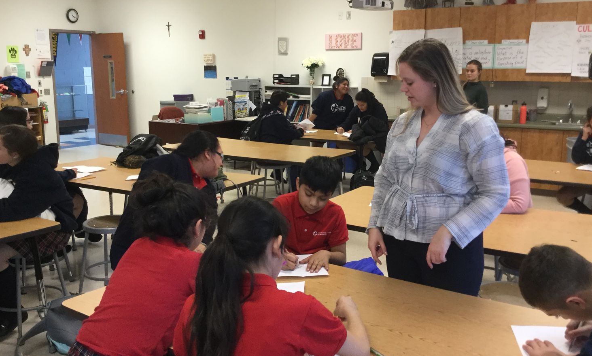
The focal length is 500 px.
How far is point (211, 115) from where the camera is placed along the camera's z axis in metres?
7.66

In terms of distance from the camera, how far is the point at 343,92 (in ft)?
22.7

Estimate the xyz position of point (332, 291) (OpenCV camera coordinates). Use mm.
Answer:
(130, 404, 1798)

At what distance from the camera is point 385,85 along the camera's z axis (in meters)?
7.58

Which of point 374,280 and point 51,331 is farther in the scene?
point 51,331

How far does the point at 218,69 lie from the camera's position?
919 centimetres

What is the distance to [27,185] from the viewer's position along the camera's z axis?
2872 millimetres

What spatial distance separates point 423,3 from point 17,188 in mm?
5752

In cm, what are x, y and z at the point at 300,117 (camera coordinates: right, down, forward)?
(7, -96, 804)

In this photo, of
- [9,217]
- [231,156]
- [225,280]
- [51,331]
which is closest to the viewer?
[225,280]

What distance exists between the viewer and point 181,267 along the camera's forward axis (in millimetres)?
1543

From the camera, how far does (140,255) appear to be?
1562 mm

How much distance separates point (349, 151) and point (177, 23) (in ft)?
18.9

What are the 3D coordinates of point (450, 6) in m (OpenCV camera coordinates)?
(2.10, -2.33, 6.83)

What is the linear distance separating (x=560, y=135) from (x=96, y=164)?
5.24 m

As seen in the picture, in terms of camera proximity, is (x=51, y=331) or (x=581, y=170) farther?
(x=581, y=170)

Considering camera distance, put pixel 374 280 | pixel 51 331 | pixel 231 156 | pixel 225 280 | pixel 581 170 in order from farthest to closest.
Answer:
pixel 231 156
pixel 581 170
pixel 51 331
pixel 374 280
pixel 225 280

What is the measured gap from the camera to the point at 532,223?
2658 millimetres

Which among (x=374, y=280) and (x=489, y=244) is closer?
(x=374, y=280)

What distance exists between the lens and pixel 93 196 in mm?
6405

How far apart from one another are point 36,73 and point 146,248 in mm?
9101

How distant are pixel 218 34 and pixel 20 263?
6.79m

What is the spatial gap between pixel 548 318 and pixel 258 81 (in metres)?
7.51
